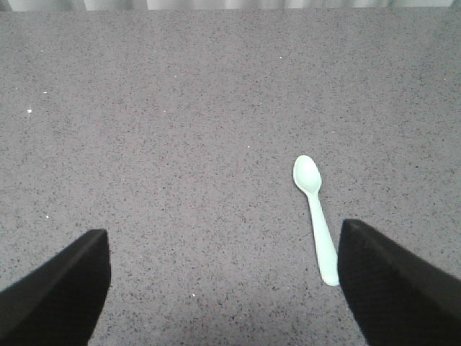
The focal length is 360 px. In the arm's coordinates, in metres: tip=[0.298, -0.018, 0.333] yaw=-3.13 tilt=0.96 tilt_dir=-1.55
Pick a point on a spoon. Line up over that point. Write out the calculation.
Spoon: pixel (306, 174)
Spot straight below the gripper: (219, 341)
Gap right in the image ≈ 0.104 m
Gap up in the image ≈ 0.178 m
Image right, in the arm's axes = (cos(yaw), sin(yaw)) = (cos(-3.13), sin(-3.13)) = (-1.000, -0.012)
Image up, in the arm's axes = (-sin(yaw), cos(yaw)) = (0.012, -1.000)
Move = gap right × image right + gap up × image up = 0.104 × (-1.000, -0.012) + 0.178 × (0.012, -1.000) = (-0.102, -0.179) m
Target = tip + move = (0.298, -0.018) + (-0.102, -0.179) = (0.196, -0.197) m
Length of the move = √((-0.102)² + (-0.179)²) = 0.206 m
Lined up before moving (within 0.02 m)? 0.206 ≥ 0.02, so no
